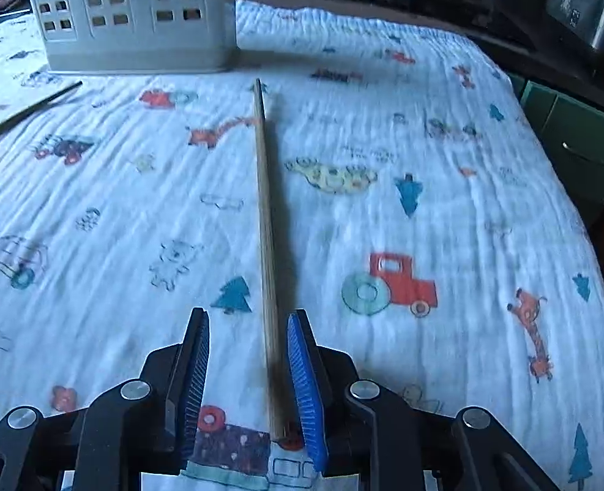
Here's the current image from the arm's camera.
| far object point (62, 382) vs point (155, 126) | point (155, 126) |
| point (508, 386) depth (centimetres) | 14.1 |
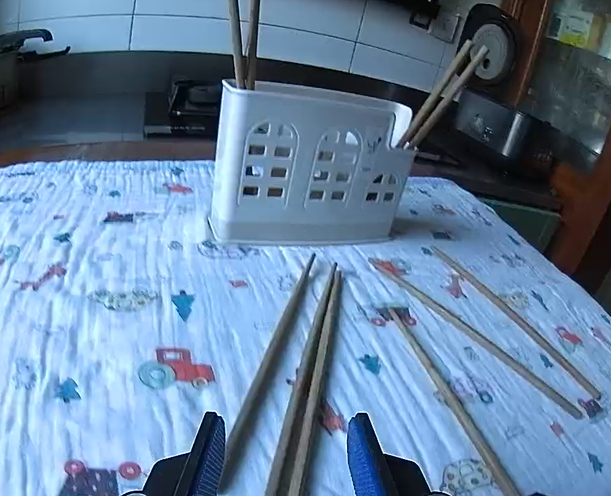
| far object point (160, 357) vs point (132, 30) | point (132, 30) |
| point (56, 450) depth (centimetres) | 16.6 |
